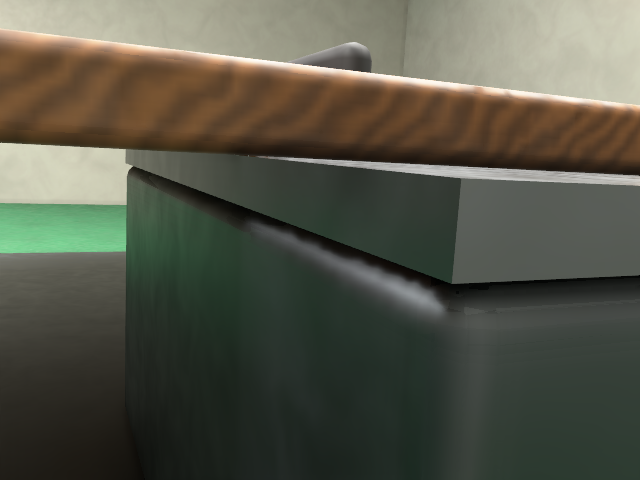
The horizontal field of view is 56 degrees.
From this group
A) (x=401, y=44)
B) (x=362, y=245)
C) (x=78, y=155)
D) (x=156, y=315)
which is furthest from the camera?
(x=401, y=44)

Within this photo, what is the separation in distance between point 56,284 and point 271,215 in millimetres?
1614

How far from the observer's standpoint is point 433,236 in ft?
0.585

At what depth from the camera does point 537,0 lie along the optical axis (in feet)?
20.693

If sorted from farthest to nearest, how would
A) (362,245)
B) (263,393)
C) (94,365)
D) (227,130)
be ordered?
(94,365)
(227,130)
(263,393)
(362,245)

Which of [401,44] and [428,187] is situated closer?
[428,187]

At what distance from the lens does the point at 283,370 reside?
0.296m

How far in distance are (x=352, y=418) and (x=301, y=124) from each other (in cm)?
20.7

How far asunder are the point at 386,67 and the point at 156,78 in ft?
28.481

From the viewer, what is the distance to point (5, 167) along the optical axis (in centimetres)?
686.0

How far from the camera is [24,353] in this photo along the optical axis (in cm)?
117.5

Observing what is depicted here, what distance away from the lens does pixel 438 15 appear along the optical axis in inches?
312.00

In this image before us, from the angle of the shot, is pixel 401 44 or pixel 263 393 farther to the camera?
pixel 401 44

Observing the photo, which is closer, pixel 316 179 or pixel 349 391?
pixel 349 391

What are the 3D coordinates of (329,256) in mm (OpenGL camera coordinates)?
(4, -7, -255)

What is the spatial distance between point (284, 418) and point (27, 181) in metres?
7.532

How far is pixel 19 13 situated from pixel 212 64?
24.723 ft

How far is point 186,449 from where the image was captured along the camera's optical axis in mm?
517

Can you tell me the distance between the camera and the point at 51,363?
3.712 feet

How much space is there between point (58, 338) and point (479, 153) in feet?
3.636

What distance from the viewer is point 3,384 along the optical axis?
1024 mm

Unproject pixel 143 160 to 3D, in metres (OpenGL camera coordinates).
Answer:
(-0.221, 0.100, -0.749)

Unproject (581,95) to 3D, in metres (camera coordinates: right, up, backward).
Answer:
(2.535, 1.401, -5.792)
